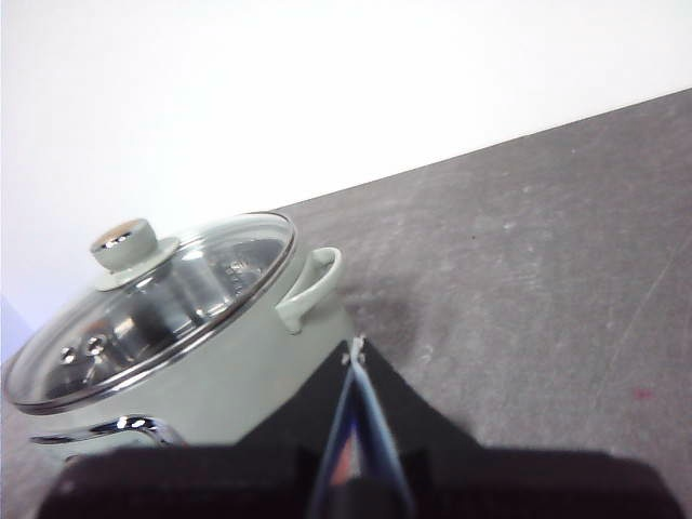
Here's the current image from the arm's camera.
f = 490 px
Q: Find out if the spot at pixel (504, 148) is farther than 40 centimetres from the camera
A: Yes
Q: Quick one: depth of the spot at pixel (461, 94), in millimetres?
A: Estimated at 738 millimetres.
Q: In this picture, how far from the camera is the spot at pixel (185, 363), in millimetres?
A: It's roughly 288 millimetres from the lens.
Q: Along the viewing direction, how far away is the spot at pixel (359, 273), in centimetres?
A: 58.2 centimetres, roughly.
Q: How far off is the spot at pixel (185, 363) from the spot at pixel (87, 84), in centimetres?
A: The distance is about 83.5 centimetres.
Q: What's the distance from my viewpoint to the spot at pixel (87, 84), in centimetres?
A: It's about 91.2 centimetres away.
